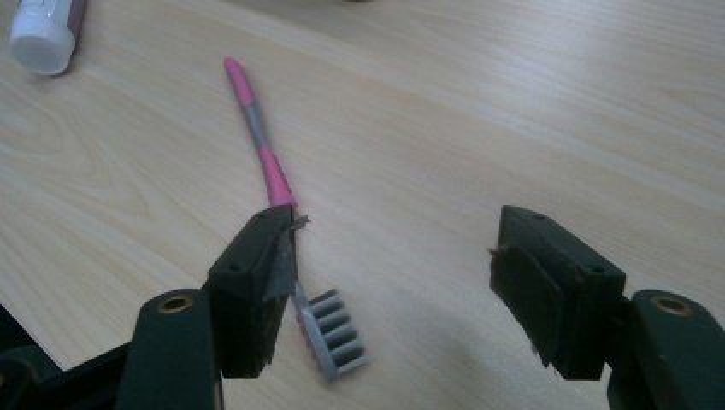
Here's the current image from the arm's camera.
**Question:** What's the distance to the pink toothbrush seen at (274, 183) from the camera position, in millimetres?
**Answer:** 173 mm.

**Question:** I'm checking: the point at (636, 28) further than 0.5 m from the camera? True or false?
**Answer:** False.

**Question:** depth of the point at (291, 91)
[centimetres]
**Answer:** 21.1 cm.

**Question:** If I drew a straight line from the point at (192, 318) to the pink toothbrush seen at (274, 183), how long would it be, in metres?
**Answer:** 0.117 m.

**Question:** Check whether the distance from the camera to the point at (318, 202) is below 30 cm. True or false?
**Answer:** True.

